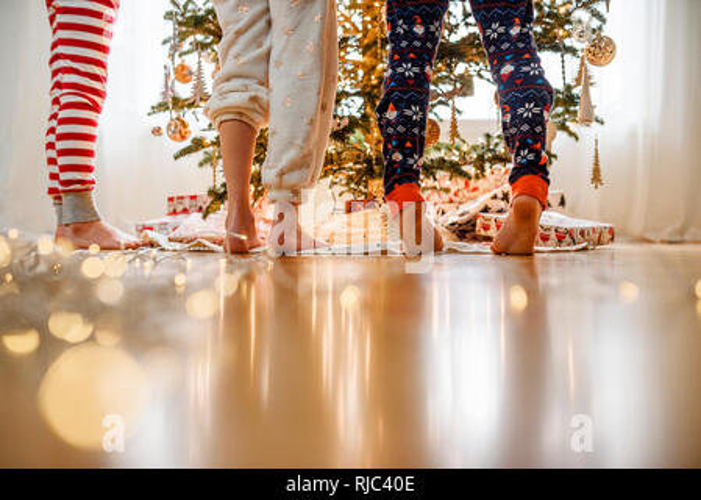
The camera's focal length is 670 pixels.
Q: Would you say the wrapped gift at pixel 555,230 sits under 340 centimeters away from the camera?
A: yes
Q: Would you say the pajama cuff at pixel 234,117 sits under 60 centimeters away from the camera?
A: no
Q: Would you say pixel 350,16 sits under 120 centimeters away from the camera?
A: no
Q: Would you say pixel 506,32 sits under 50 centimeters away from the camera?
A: no
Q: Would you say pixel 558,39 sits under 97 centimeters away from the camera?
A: no
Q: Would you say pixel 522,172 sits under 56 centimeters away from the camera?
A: no
